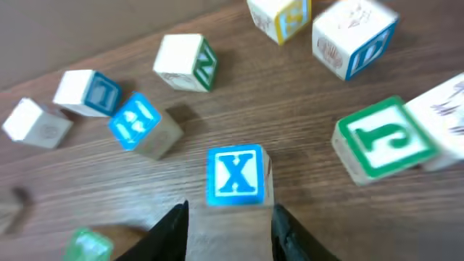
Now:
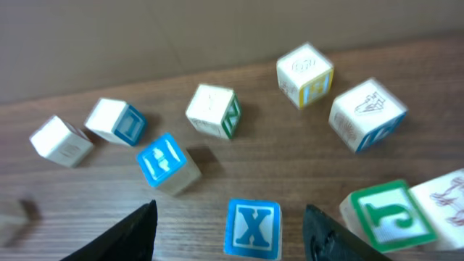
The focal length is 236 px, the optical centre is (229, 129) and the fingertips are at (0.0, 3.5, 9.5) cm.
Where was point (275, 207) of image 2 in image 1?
[257, 150]
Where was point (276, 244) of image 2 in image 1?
[262, 187]
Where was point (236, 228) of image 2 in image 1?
[218, 178]
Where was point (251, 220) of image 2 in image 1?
[232, 167]
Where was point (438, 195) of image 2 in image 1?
[437, 105]
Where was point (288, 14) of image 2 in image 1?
out of view
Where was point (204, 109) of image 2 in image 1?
[172, 60]
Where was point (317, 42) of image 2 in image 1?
out of view
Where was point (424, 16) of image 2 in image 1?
out of view
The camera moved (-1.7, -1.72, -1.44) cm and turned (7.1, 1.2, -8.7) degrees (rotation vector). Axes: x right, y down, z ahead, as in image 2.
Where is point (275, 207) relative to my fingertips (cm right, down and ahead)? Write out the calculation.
In image 1: (257, 150)
Lens distortion: small
Corrected for the turn = (257, 150) rotated by (-7.1, -1.2, 8.7) degrees = (247, 183)
Shift in x = 247 - 275 = -28 px
Pixels from centre = 247 - 229 = 18 px
Depth = (focal length * move right - pixels from centre * move ahead) / shift = (236 * (-1.7) - 18 * (-1.44)) / (-28) = (-401.2 - (-25.92)) / (-28) = -375.28 / (-28) = 13.4 cm
Right of the camera = (x - centre x) * depth / focal length = (275 - 229) * 13.4 / 236 = 2.6 cm
Down from the camera = (y - centre y) * depth / focal length = (207 - 129) * 13.4 / 236 = 4.4 cm
From the fingertips = (right, down, depth) - fingertips = (2.6, 4.4, 13.4) - (0.0, 3.5, 9.5) = (2.6, 0.9, 3.9) cm
Between the fingers? no
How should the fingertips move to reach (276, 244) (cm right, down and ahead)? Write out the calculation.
In image 1: (262, 187)
Lens distortion: small
Corrected for the turn = (262, 187) rotated by (-7.1, -1.2, 8.7) degrees = (246, 223)
Shift in x = 246 - 276 = -30 px
Pixels from centre = 246 - 229 = 17 px
Depth = (focal length * move right - pixels from centre * move ahead) / shift = (236 * (-1.7) - 17 * (-1.44)) / (-30) = (-401.2 - (-24.48)) / (-30) = -376.72 / (-30) = 12.6 cm
Right of the camera = (x - centre x) * depth / focal length = (276 - 229) * 12.6 / 236 = 2.5 cm
Down from the camera = (y - centre y) * depth / focal length = (244 - 129) * 12.6 / 236 = 6.1 cm
From the fingertips = (right, down, depth) - fingertips = (2.5, 6.1, 12.6) - (0.0, 3.5, 9.5) = (2.5, 2.6, 3.1) cm
Between the fingers? no
